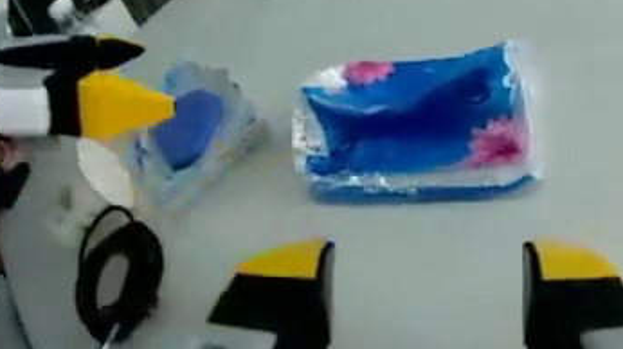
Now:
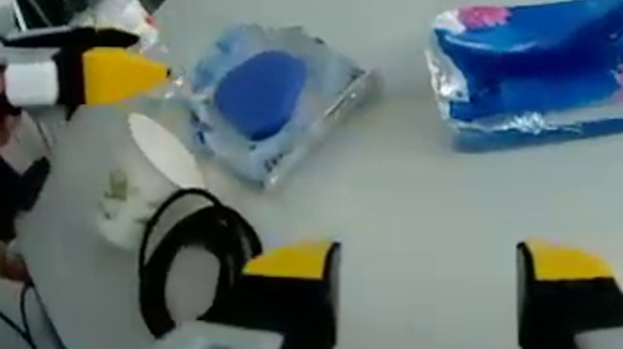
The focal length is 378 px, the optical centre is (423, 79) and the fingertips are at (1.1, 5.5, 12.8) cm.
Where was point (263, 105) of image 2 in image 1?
[187, 138]
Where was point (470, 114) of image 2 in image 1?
[327, 168]
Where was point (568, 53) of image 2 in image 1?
[420, 116]
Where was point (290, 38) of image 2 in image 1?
[219, 79]
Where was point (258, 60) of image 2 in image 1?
[191, 96]
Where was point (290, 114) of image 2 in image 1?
[203, 150]
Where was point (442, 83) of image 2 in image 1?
[301, 139]
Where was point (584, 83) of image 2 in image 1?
[437, 147]
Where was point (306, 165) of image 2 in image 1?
[201, 199]
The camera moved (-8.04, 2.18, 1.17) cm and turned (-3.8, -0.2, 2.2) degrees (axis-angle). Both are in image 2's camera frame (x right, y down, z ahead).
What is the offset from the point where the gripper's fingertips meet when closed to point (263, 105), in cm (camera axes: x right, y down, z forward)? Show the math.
Same point in image 1: (187, 138)
Lens distortion: too large to triangulate
Depth by eye: about 26.6 cm
Right of the camera: about -12.0 cm
Down from the camera: about 1.9 cm
From the fingertips = (right, down, depth) - fingertips = (-12.0, 1.9, 26.6) - (1.1, 5.5, 12.8) = (-13.1, -3.6, 13.8) cm
Is that point where the fingertips would close? no
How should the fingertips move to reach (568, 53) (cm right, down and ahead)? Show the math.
Same point in image 1: (420, 116)
Lens distortion: small
With the camera's turn undone = (420, 116) rotated by (3.8, 0.2, -2.2) degrees = (422, 91)
Disparity in x = 422 - 568 = -146 px
Pixels from centre = 422 - 423 = -1 px
Depth = (focal length * move right - pixels from centre * move ahead) / disparity = (378 * (-8.04) - (-1) * 1.17) / (-146) = (-3039.12 - (-1.17)) / (-146) = -3037.95 / (-146) = 20.8 cm
Right of the camera: about 8.4 cm
Down from the camera: about -1.6 cm
From the fingertips = (right, down, depth) - fingertips = (8.4, -1.6, 20.8) - (1.1, 5.5, 12.8) = (7.3, -7.1, 8.0) cm
Is that point where the fingertips would close? no
